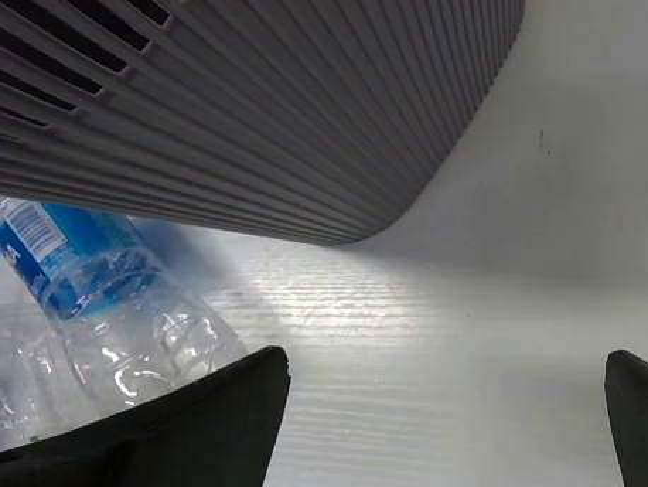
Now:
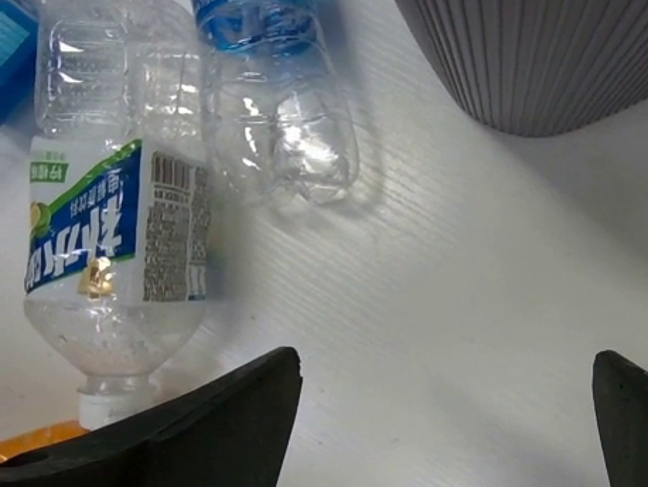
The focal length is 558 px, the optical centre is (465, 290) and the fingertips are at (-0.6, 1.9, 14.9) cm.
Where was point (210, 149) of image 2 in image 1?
[95, 407]
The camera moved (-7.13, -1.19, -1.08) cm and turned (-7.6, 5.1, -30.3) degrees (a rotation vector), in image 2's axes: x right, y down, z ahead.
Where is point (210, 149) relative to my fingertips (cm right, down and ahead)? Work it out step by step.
Same point in image 1: (95, 407)
Lens distortion: small
Corrected for the turn = (95, 407) rotated by (7.6, -5.1, 30.3) degrees = (29, 111)
Parallax in x = 29 − 210 = -181 px
Pixels from centre = 29 − 465 = -436 px
Depth = (focal length × move right − pixels from centre × move ahead) ÷ parallax = (558 × (-7.13) − (-436) × (-1.08)) ÷ (-181) = (-3978.54 − 470.88) ÷ (-181) = -4449.42 ÷ (-181) = 24.6 cm
Right of the camera ≈ -11.4 cm
Down from the camera ≈ -6.3 cm
Offset = (right, down, depth) − fingertips = (-11.4, -6.3, 24.6) − (-0.6, 1.9, 14.9) = (-10.8, -8.2, 9.7) cm
If I closed now, would that point be between the fingertips? no
